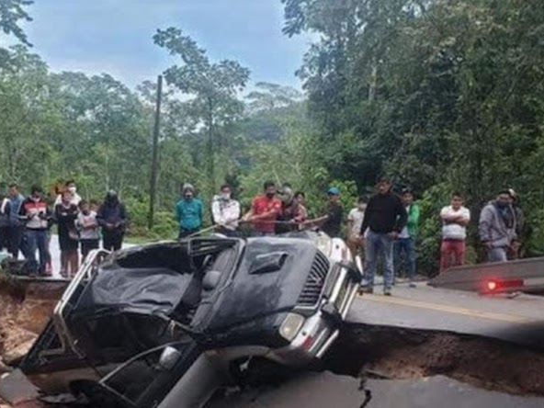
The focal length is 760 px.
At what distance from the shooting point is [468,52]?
16325 millimetres

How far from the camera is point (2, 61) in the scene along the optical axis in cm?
1916

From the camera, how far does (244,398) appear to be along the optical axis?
257 inches

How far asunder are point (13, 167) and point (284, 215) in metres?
35.5

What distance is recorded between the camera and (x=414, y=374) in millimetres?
6680

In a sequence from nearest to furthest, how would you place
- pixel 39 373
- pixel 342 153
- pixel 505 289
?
pixel 505 289 → pixel 39 373 → pixel 342 153

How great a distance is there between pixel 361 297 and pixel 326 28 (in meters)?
11.0

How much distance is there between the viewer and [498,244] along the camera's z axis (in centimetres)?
1030

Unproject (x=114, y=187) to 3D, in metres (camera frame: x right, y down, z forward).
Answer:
(-9.47, -0.97, 45.51)

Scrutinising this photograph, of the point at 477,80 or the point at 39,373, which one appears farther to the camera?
the point at 477,80

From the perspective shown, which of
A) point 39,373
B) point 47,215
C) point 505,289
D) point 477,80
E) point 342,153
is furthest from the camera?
point 342,153

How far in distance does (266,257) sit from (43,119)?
39958mm

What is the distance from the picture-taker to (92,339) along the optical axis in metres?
6.30

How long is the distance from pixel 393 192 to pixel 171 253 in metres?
3.83

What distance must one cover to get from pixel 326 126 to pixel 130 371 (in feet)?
69.2

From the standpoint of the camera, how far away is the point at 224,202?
11.7m

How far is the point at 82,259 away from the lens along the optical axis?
1206 centimetres

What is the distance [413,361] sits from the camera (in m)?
6.88

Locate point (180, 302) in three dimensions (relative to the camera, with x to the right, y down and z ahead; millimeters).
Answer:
(-755, 816, 6276)

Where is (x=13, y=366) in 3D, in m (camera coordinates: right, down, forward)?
(-3.11, 1.95, 9.04)

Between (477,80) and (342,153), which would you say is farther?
(342,153)

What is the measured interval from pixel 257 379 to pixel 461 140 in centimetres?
1226
